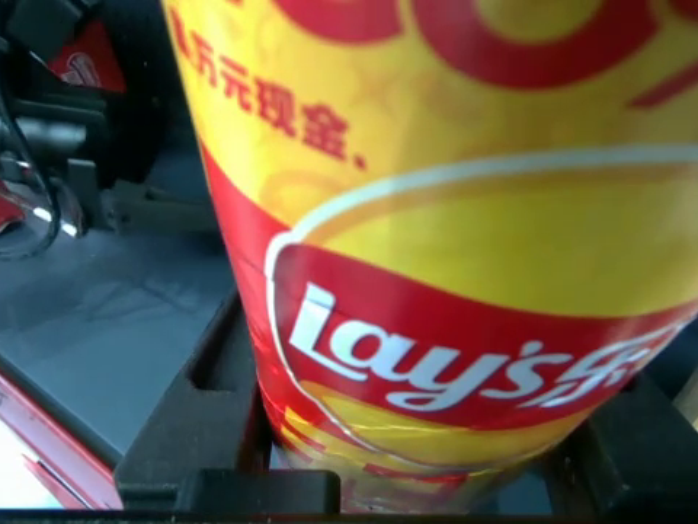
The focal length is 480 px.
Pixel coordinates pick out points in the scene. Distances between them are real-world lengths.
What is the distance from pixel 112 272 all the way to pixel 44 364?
0.337ft

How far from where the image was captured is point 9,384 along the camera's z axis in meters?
0.356

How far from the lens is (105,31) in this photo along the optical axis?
1.416 ft

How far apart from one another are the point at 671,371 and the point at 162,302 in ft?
1.224

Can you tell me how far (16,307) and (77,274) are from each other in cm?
5.3

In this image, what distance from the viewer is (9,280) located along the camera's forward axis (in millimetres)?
438

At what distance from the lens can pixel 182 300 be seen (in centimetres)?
40.8

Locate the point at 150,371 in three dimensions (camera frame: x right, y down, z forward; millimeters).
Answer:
(-146, 81, 353)

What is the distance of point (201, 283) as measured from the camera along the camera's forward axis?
0.423 m

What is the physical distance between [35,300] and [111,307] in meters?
0.071

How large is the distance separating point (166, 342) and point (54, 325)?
3.97 inches

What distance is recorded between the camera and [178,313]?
1.301ft

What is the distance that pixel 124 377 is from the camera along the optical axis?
0.351 meters

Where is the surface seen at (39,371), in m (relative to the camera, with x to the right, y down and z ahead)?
(-0.229, 0.082, 0.358)

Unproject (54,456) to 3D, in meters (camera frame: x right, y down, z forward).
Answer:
(-0.206, 0.136, 0.336)

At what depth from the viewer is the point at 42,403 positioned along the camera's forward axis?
1.121 feet

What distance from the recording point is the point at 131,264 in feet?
1.470
